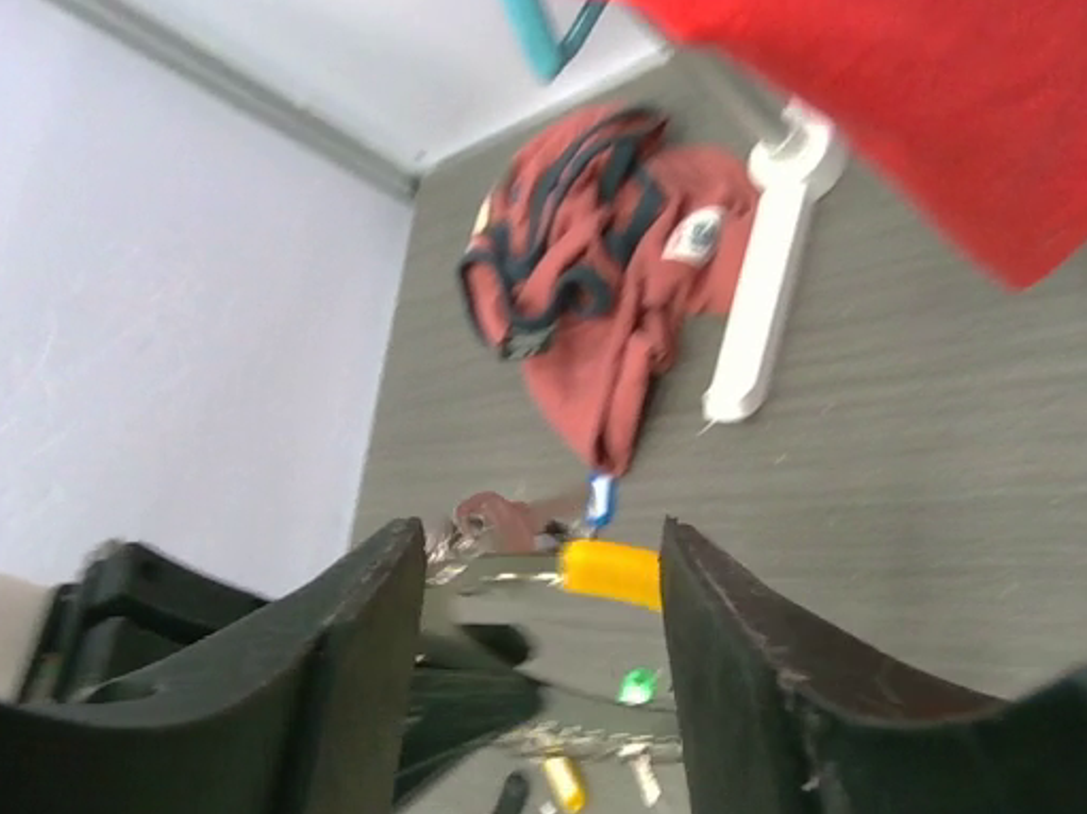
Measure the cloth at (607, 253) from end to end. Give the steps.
True span ≈ 21.7 cm
Edge pixels: (525, 383), (674, 148)
Apparent span = sqrt((674 - 525)^2 + (383 - 148)^2) = 278 px
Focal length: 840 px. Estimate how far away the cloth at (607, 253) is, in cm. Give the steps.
Depth = focal length * true span / apparent span = 840 * 21.7 / 278 = 65.6 cm
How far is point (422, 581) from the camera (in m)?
0.15
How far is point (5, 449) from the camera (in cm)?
69.0
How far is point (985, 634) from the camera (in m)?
0.41
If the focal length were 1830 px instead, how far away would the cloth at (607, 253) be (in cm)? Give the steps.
Depth = focal length * true span / apparent span = 1830 * 21.7 / 278 = 142.8 cm
